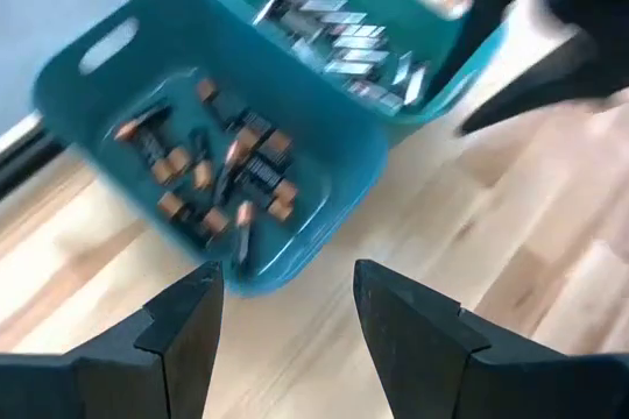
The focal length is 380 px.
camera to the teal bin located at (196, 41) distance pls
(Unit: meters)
0.297 meters

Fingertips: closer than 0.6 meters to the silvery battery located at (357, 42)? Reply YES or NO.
YES

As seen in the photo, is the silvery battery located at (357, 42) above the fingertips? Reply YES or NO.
YES

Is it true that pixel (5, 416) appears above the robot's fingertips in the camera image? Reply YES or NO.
NO

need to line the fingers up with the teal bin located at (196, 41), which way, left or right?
left

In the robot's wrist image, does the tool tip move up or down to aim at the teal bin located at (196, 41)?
up

